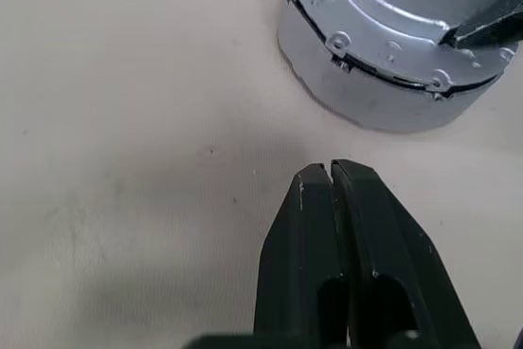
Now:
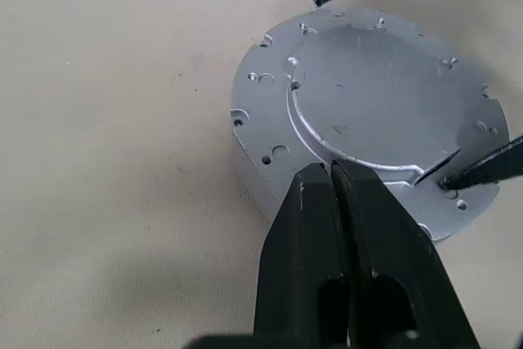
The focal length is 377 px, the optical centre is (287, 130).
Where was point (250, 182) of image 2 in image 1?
[294, 47]
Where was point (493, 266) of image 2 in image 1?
[491, 158]
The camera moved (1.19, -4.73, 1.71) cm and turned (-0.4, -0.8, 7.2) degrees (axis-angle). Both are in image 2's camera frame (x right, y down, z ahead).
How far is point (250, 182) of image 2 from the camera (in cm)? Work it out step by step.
Match in image 1: (294, 47)
Lens distortion: small
Without the rotation = (294, 47) rotated by (0.4, 0.8, -7.2) degrees = (289, 44)
Shift in y = 44 - 182 = -138 px
Pixels from centre = 44 - 130 = -86 px
Depth = (focal length * move down - pixels from centre * move ahead) / shift = (377 * (-4.73) - (-86) * 1.71) / (-138) = (-1783.21 - (-147.06)) / (-138) = -1636.15 / (-138) = 11.9 cm
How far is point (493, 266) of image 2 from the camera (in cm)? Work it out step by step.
Match in image 1: (491, 158)
Lens distortion: small
Without the rotation = (491, 158) rotated by (0.4, 0.8, -7.2) degrees = (500, 129)
Shift in y = 129 - 266 = -137 px
Pixels from centre = 129 - 130 = -1 px
Depth = (focal length * move down - pixels from centre * move ahead) / shift = (377 * (-4.73) - (-1) * 1.71) / (-137) = (-1783.21 - (-1.71)) / (-137) = -1781.5 / (-137) = 13.0 cm
